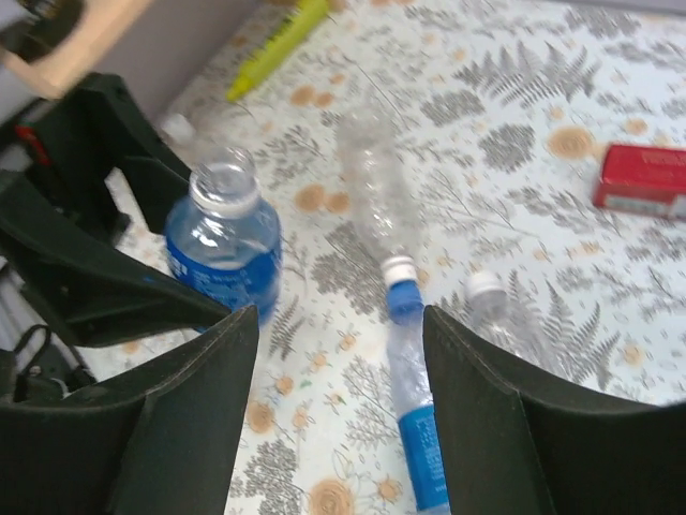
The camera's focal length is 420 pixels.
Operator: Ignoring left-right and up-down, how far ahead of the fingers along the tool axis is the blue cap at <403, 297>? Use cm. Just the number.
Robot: 13.4
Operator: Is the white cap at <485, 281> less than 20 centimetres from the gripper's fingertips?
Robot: no
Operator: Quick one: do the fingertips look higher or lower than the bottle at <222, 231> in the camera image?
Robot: lower
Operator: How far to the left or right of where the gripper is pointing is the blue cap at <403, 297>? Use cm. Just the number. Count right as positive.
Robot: +5.4
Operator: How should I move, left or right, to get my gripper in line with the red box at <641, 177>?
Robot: right
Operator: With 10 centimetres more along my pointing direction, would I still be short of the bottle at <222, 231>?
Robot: no
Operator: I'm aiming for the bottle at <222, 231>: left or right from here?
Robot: left
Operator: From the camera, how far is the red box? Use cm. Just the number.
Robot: 33.5
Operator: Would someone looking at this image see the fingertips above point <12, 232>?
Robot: no
